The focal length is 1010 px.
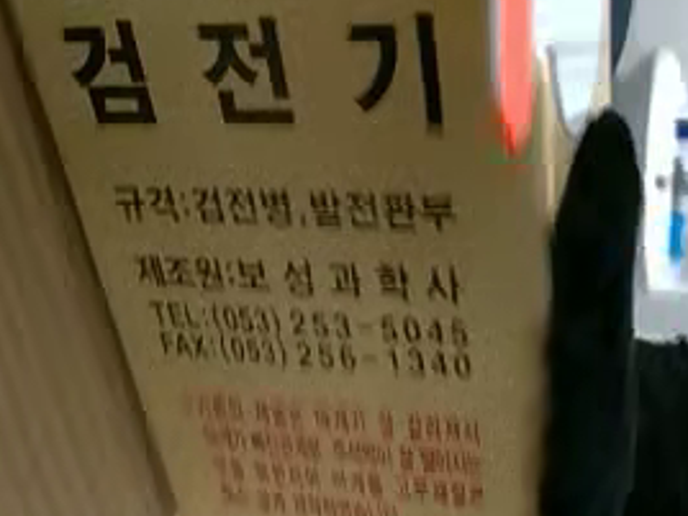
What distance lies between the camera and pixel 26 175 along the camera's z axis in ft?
0.688

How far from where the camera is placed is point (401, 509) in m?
0.229

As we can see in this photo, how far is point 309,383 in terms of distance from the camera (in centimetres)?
21.9

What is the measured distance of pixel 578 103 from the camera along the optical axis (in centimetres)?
20.1

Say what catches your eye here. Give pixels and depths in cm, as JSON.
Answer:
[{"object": "cardboard box", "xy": [309, 191], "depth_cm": 19.4}]

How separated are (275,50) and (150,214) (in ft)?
0.157

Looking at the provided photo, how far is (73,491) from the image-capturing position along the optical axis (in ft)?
0.736

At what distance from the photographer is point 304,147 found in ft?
0.621

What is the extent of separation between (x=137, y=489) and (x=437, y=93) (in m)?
0.129

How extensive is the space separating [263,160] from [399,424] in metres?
0.064

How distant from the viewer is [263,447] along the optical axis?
234 millimetres

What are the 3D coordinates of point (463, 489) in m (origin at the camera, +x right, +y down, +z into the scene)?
(0.026, 0.051, 0.218)

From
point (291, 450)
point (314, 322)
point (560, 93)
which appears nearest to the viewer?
point (560, 93)

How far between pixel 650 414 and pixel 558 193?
94.4 centimetres

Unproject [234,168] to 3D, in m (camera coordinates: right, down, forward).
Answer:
(-0.020, -0.017, 0.197)

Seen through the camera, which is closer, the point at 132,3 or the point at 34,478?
the point at 132,3

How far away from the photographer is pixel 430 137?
0.179 metres

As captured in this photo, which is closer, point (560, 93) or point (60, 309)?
point (560, 93)
